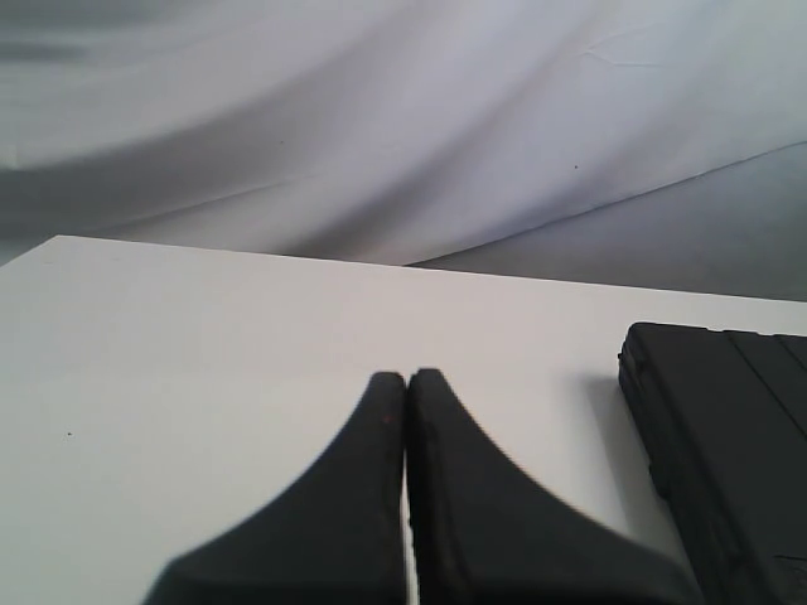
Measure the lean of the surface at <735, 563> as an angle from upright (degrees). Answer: 11
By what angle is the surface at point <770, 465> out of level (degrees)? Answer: 1
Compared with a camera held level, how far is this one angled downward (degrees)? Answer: 27
